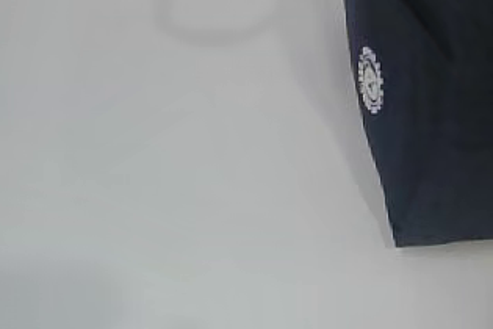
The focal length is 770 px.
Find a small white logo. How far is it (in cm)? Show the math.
Position in the image: (370, 71)
Opposite edges: (370, 50), (370, 113)
Span in the image = 113 - 50 = 63 px
Actual span ≈ 3.3 cm
Distance from the camera = focal length × actual span / span in the image = 770 × 3.3 / 63 = 40.3 cm
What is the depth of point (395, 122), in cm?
37.9
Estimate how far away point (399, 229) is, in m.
0.398
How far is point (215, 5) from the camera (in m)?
0.550
